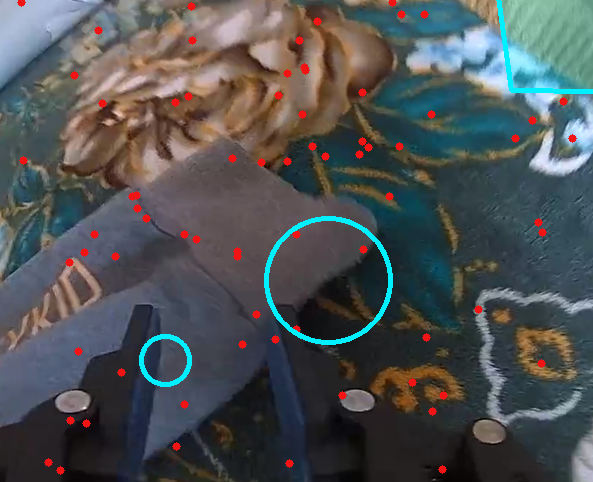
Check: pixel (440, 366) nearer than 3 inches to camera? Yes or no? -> No.
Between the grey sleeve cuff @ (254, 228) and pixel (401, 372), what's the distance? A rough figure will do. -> 3 inches.
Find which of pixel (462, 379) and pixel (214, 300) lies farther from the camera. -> Pixel (214, 300).
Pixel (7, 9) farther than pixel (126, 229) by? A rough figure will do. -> 6 inches.
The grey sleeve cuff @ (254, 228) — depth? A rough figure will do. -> 7 inches.
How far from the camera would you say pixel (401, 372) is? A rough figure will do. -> 6 inches.
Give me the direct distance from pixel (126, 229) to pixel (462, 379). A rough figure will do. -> 6 inches.
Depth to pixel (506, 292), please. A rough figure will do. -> 6 inches.
